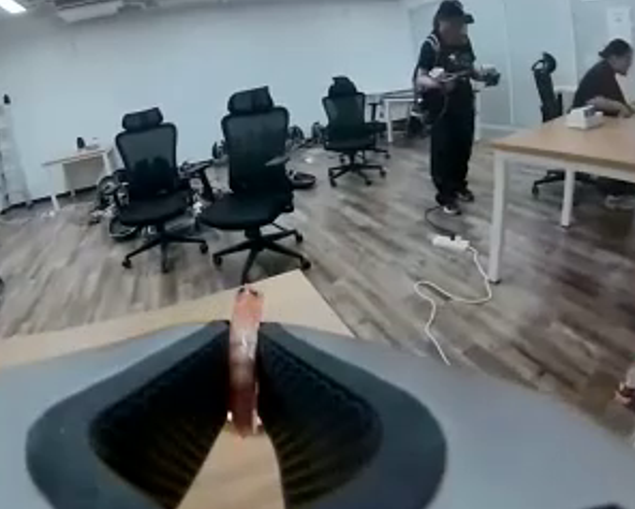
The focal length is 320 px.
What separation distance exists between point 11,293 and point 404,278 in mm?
2872

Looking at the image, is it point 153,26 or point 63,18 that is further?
point 153,26

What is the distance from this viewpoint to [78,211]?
3.663 m

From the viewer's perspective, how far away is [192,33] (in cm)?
411.2

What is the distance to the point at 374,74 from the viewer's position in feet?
18.357

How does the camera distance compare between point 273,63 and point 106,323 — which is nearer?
point 106,323

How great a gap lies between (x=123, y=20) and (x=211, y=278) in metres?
4.673

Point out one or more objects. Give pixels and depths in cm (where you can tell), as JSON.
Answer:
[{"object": "shrimp", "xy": [243, 355]}, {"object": "table", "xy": [123, 329], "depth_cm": 54.8}]

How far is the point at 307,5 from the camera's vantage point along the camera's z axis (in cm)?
464.6

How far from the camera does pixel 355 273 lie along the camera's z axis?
6.575 ft

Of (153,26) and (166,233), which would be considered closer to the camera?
(166,233)

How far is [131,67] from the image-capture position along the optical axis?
396.3 centimetres

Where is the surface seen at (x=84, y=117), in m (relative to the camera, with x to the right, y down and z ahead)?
(-3.690, -2.059, 3.964)

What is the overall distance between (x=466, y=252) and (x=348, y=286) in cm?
80.3

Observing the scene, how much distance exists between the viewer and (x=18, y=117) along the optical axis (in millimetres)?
3483

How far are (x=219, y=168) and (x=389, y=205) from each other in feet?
10.030

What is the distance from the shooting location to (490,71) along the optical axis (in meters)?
2.060

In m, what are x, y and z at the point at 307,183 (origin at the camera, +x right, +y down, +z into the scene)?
(-0.095, -0.781, 3.571)
